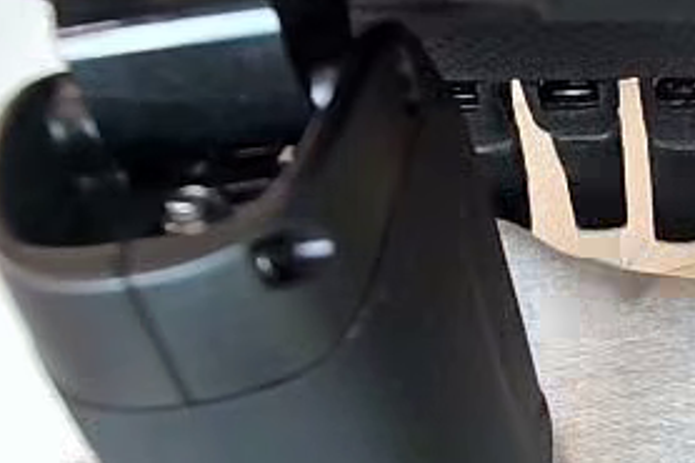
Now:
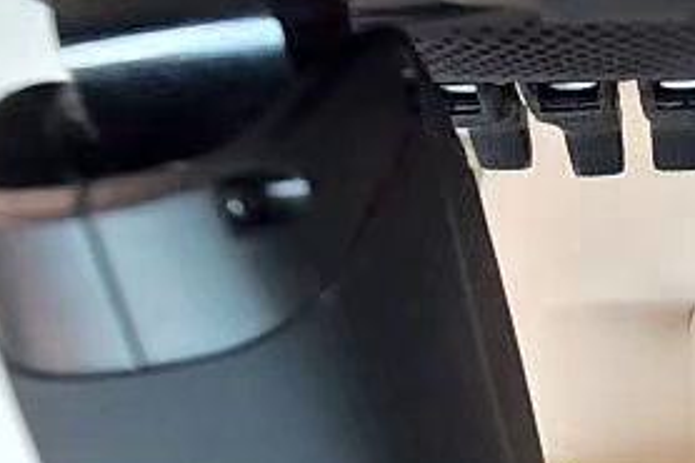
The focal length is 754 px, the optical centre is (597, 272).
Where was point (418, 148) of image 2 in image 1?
on the gripper
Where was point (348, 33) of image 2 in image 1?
on the gripper
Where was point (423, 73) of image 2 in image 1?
on the gripper
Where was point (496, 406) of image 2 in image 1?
on the gripper
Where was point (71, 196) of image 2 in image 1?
on the gripper
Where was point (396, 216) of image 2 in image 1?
on the gripper
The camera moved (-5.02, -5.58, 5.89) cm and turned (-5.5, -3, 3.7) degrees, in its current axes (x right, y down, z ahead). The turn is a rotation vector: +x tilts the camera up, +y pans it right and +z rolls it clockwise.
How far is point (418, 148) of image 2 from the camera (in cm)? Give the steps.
In image 1: it moves with the camera, so can't triangulate
Depth by eye ≈ 6.5 cm
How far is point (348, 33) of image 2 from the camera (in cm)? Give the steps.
In image 1: it moves with the camera, so can't triangulate
Depth by eye ≈ 6.2 cm
